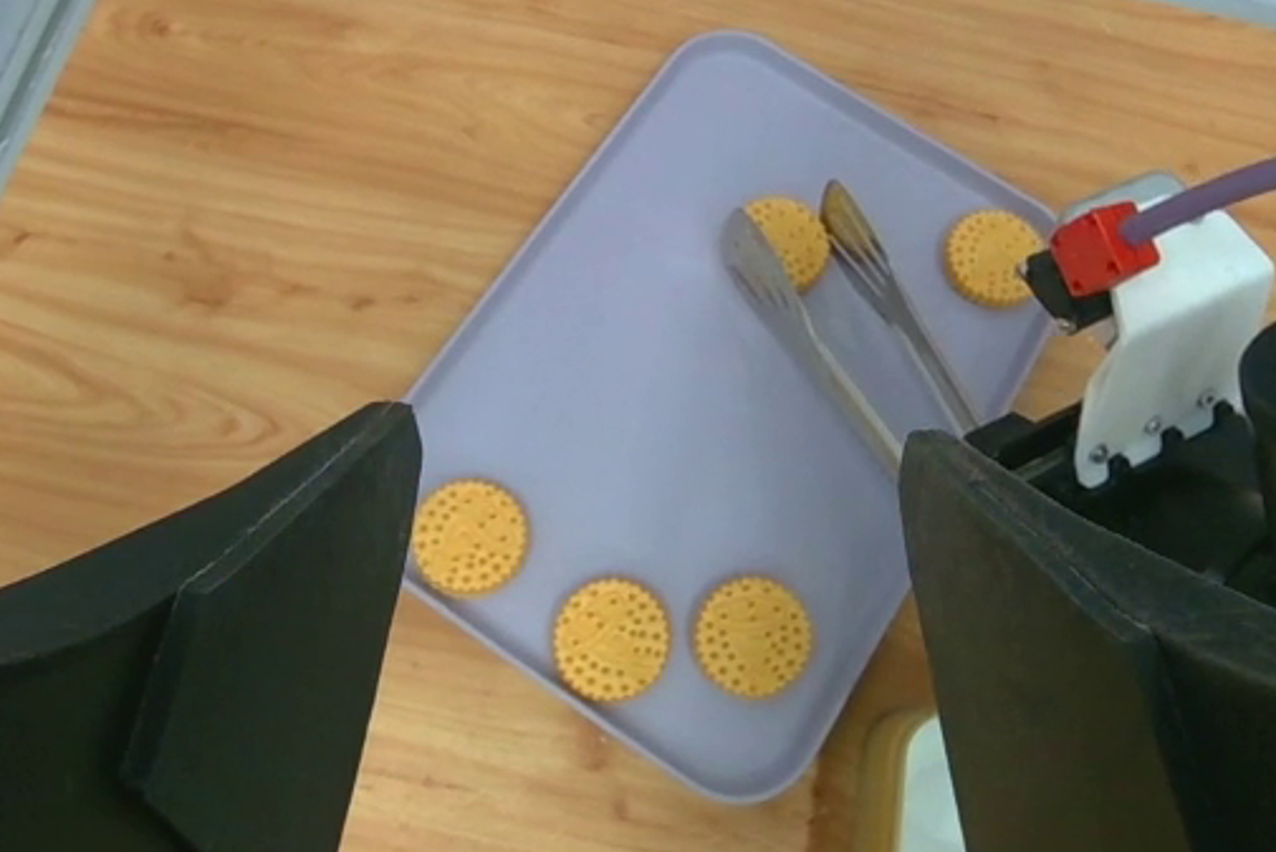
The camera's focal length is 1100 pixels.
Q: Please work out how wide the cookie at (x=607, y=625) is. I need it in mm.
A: 46 mm
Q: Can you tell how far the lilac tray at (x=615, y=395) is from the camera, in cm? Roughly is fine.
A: 48 cm
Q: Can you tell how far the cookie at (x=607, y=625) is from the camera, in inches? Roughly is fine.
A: 17 in
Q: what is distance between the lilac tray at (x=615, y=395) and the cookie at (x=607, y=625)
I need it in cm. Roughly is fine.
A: 10 cm
